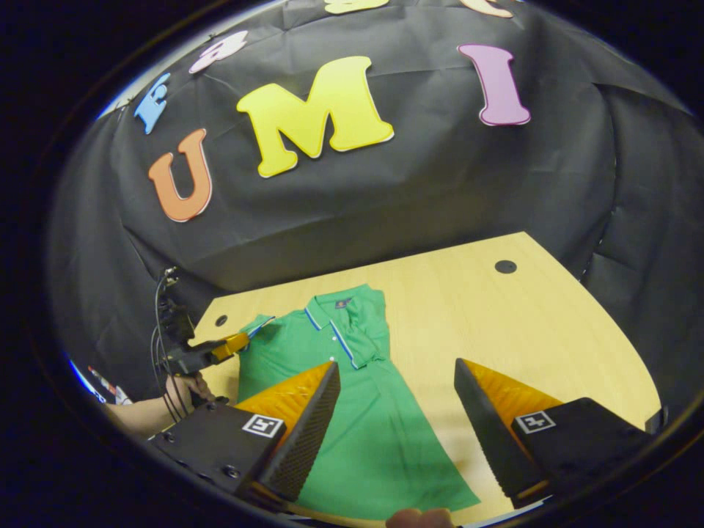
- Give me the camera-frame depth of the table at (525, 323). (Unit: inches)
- Looks like 13.1 inches.
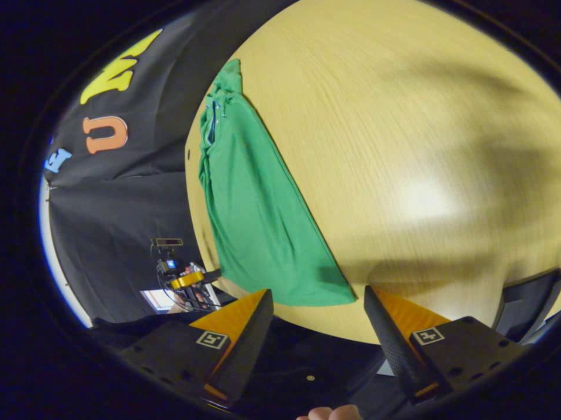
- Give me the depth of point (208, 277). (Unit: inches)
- Looks like 19.3 inches.
